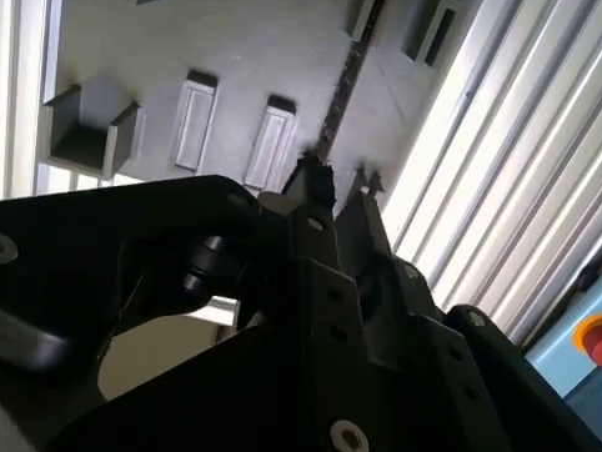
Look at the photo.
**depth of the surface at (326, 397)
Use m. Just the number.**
0.067

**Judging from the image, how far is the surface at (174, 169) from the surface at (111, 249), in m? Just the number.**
0.231

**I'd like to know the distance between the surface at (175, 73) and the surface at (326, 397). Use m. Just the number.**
0.250

